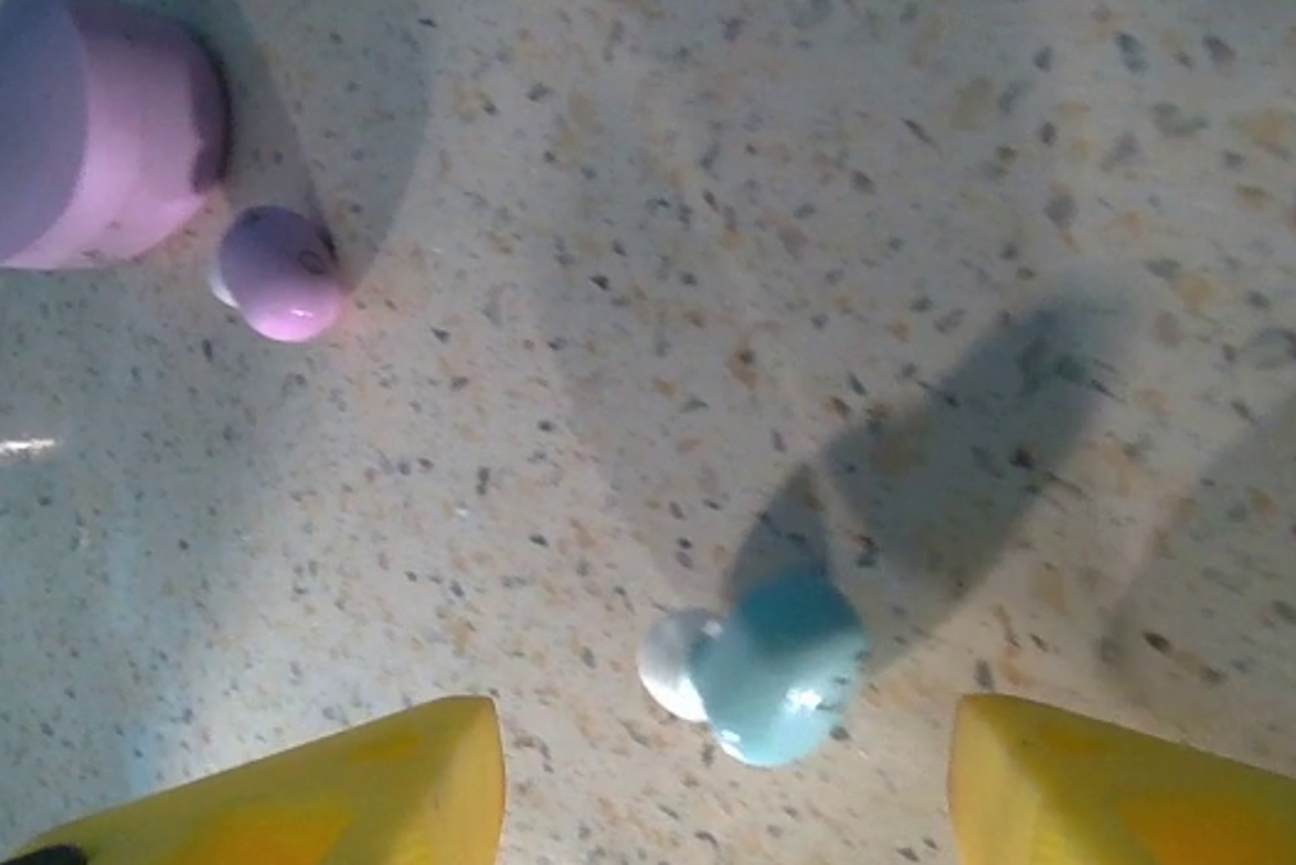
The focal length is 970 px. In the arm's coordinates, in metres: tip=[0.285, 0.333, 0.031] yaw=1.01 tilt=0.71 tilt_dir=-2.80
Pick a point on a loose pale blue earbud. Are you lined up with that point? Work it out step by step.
Loose pale blue earbud: pixel (757, 669)
Where the gripper would land if lowered vertically: (777, 714)
Offset right in the image: about -0.002 m
Offset up in the image: about 0.005 m
Image right, in the arm's axes = (cos(yaw), sin(yaw)) = (cos(1.01), sin(1.01)) = (0.532, 0.847)
Image up, in the arm's axes = (-sin(yaw), cos(yaw)) = (-0.847, 0.532)
Move = offset right * image right + offset up * image up = -0.002 * (0.532, 0.847) + 0.005 * (-0.847, 0.532) = (-0.005, 0.001) m
Goal = tip + move = (0.285, 0.333) + (-0.005, 0.001) = (0.280, 0.334) m
Distance to move = sqrt((-0.005)^2 + 0.001^2) = 0.005 m
Lined up (within 0.02 m)? 0.005 < 0.02, so yes
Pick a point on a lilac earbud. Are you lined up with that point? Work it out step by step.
Lilac earbud: pixel (284, 269)
Where the gripper would land if lowered vertically: (777, 714)
Offset right in the image: about -0.081 m
Offset up in the image: about 0.050 m
Image right, in the arm's axes = (cos(yaw), sin(yaw)) = (cos(1.01), sin(1.01)) = (0.532, 0.847)
Image up, in the arm's axes = (-sin(yaw), cos(yaw)) = (-0.847, 0.532)
Move = offset right * image right + offset up * image up = -0.081 * (0.532, 0.847) + 0.050 * (-0.847, 0.532) = (-0.085, -0.042) m
Goal = tip + move = (0.285, 0.333) + (-0.085, -0.042) = (0.200, 0.291) m
Distance to move = sqrt((-0.085)^2 + (-0.042)^2) = 0.095 m
Lined up (within 0.02 m)? 0.095 >= 0.02, so no
